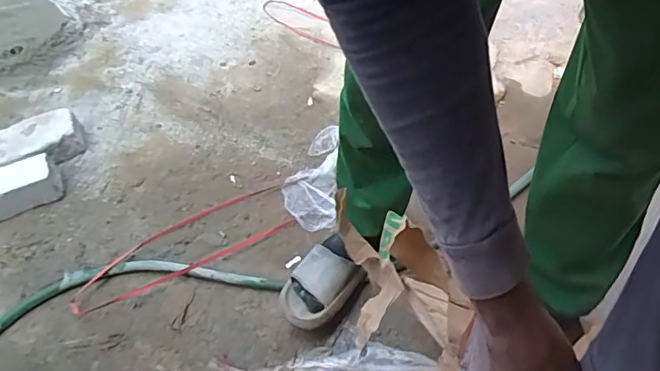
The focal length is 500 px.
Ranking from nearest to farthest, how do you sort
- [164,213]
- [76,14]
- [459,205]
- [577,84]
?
[459,205] → [577,84] → [164,213] → [76,14]

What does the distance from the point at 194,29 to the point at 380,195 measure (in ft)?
3.904

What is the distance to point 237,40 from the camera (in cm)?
167.9

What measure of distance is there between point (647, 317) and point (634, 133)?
0.390 meters

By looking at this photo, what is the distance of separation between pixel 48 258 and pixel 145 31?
0.954 meters

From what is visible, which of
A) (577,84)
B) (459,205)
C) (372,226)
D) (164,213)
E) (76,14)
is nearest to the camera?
(459,205)

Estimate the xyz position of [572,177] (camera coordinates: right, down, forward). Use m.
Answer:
(0.344, -0.011, 0.674)

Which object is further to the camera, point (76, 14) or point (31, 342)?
point (76, 14)

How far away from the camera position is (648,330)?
0.273m

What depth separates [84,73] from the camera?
167.3cm

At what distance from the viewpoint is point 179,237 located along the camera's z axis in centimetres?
115.5

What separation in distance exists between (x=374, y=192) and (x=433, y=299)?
1.211ft

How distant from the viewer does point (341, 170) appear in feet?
2.947

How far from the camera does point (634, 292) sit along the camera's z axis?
288 millimetres

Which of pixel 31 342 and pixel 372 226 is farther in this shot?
pixel 31 342

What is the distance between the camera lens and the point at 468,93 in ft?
1.040

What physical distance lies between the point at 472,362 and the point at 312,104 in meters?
1.110

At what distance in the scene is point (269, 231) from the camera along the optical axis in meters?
1.146

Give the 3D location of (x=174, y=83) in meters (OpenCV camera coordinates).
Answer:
(-0.472, -0.316, 1.563)

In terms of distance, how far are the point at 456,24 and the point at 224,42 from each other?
4.860ft

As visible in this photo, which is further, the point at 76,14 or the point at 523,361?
the point at 76,14

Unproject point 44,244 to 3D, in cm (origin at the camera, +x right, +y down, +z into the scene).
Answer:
(-64.1, 13.1, 119.8)

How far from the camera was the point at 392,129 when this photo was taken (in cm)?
33.3
